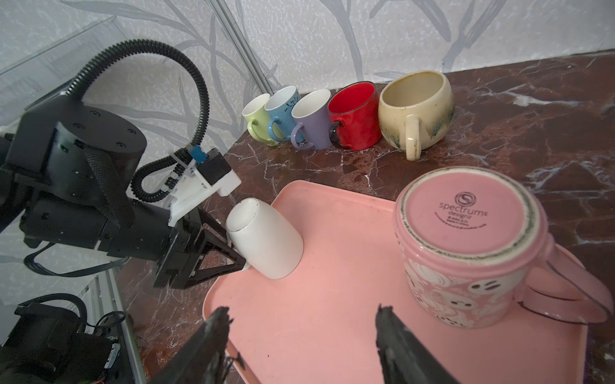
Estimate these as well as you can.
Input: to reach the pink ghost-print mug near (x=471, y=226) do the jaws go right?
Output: Yep
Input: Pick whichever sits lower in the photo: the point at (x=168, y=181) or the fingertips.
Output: The fingertips are lower in the photo.
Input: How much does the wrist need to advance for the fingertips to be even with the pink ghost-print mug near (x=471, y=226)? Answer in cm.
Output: The forward distance from the fingertips along the approach axis to the pink ghost-print mug near (x=471, y=226) is 5.7 centimetres.
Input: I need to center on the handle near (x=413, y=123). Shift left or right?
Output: To line up with the handle near (x=413, y=123), the gripper must shift right.
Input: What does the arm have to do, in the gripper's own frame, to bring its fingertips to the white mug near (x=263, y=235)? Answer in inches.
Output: In the gripper frame, the offset from the fingertips to the white mug near (x=263, y=235) is 2.0 inches to the left, 3.3 inches down and 6.6 inches forward.
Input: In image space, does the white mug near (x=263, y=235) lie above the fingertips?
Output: Yep.
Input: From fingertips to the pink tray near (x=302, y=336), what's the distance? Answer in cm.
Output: The pink tray near (x=302, y=336) is located 19.7 centimetres from the end effector's fingertips.
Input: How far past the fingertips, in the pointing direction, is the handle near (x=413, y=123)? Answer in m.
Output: The approach-axis offset between the TCP and the handle near (x=413, y=123) is 0.230 metres.
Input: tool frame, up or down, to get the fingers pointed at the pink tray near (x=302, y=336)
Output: For pointing at the pink tray near (x=302, y=336), the required vertical shift in the gripper frame is down.
